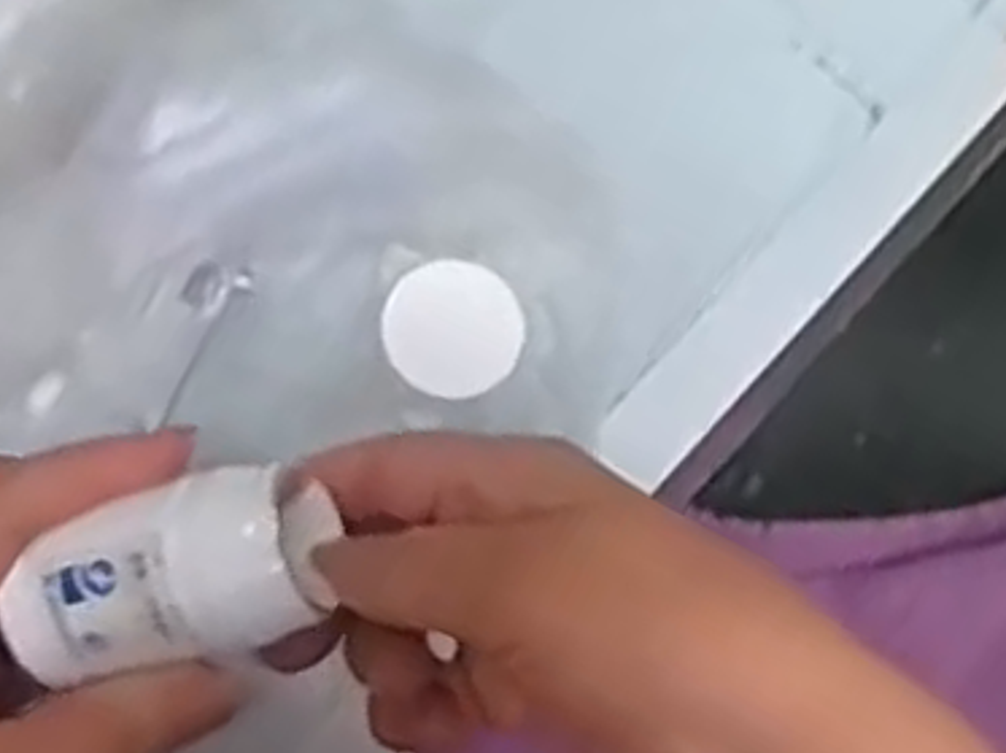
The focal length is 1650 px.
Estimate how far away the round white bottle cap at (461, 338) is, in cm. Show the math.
Endpoints: (379, 329), (527, 329)
Real size ≈ 4.0 cm
Apparent size = 527 - 379 = 148 px
Depth = focal length · real size / apparent size = 1650 · 4.0 / 148 = 44.6 cm
